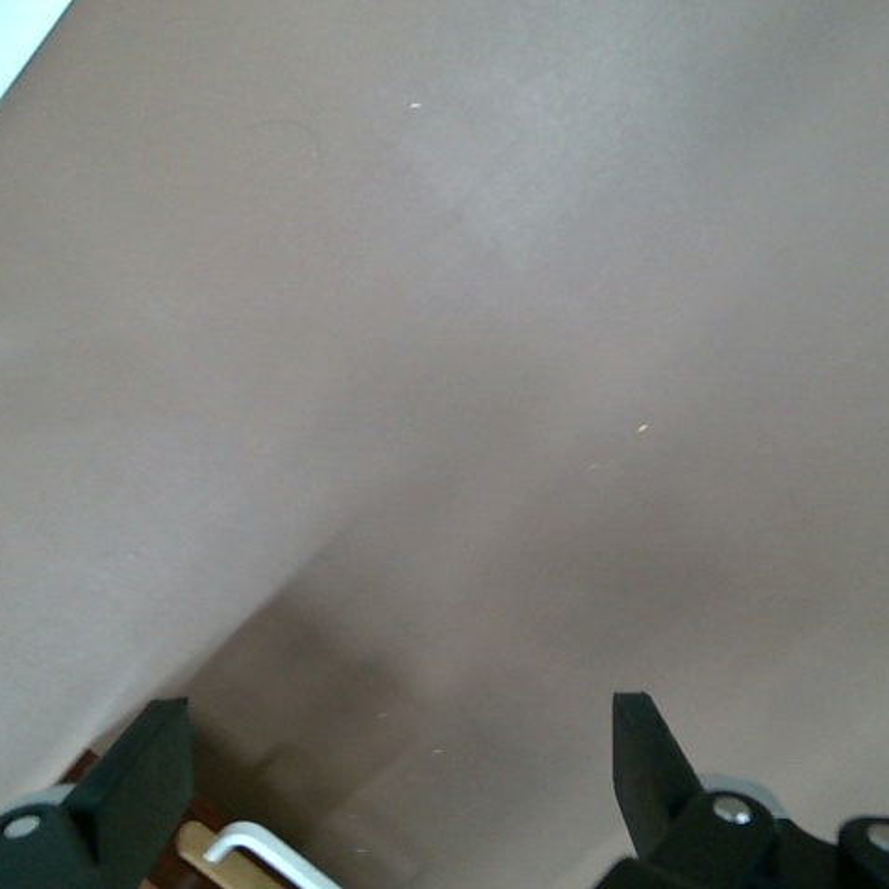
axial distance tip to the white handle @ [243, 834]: 260 millimeters
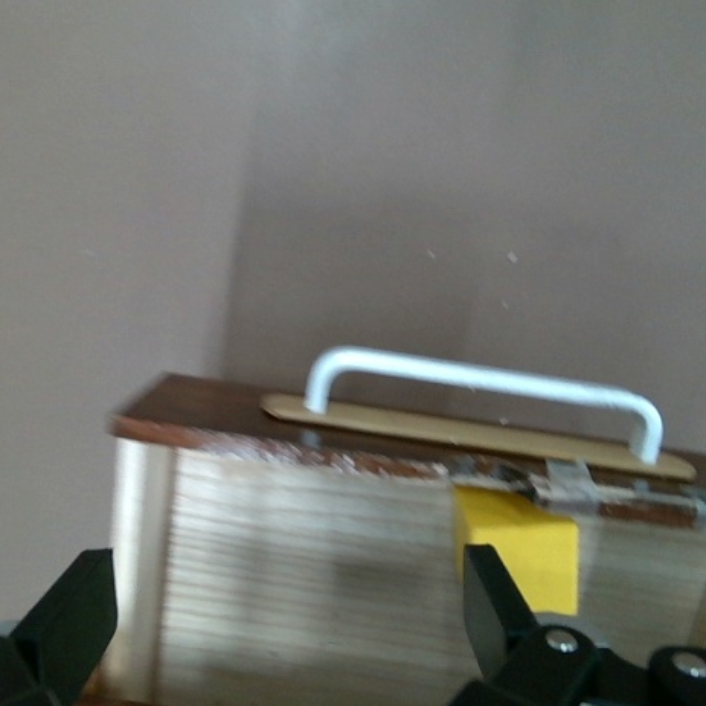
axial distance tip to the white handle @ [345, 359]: 111 millimeters
